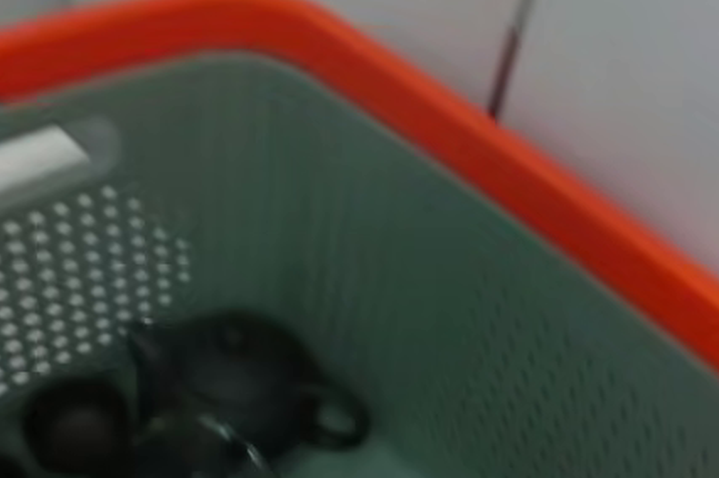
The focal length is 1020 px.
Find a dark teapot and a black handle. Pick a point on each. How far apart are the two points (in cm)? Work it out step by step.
Dark teapot: pixel (234, 369), depth ~ 43.3 cm
Black handle: pixel (332, 438), depth ~ 46.2 cm
Offset across the image ~ 5.2 cm
Depth offset = 46.2 - 43.3 = 2.9 cm
Straight-line distance = sqrt(offset across the image**2 + depth offset**2) = sqrt(5.2**2 + 2.9**2) = 6.0 cm
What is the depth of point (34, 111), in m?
0.352
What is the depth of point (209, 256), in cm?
45.1
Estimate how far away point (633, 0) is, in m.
0.305
